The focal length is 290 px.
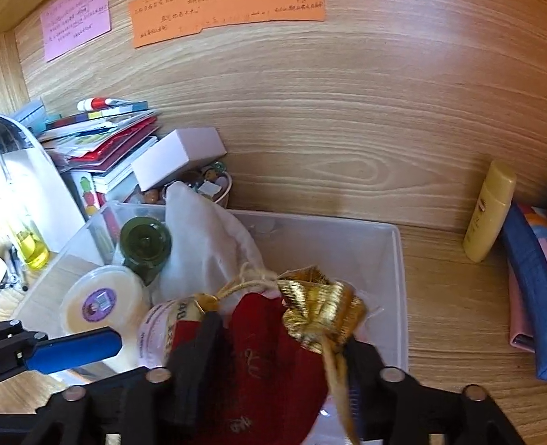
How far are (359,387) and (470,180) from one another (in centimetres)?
27.4

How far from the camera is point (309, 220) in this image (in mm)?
205

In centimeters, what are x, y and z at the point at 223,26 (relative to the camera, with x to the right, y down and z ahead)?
(-4.8, -19.2, 23.3)

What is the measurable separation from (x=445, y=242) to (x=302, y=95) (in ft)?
0.70

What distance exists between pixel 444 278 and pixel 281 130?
21.8cm

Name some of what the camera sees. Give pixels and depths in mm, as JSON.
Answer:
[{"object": "red pouch", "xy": [258, 383], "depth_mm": 88}, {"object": "yellow bottle", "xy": [489, 218], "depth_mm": 217}]

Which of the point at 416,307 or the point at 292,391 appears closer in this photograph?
the point at 292,391

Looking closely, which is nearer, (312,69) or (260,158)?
(312,69)

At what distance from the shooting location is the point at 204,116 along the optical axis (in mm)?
298

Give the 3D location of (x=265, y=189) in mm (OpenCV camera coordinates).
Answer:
(-9, -38, 331)

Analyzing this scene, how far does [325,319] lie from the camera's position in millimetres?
96

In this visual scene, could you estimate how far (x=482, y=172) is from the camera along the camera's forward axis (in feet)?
0.79

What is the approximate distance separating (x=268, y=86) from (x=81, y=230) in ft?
0.72

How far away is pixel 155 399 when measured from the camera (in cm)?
6.2

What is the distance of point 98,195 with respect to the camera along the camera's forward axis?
0.847 ft

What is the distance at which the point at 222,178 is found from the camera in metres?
0.30

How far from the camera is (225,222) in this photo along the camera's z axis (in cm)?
20.3

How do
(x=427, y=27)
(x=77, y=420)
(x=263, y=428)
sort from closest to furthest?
(x=77, y=420) < (x=263, y=428) < (x=427, y=27)
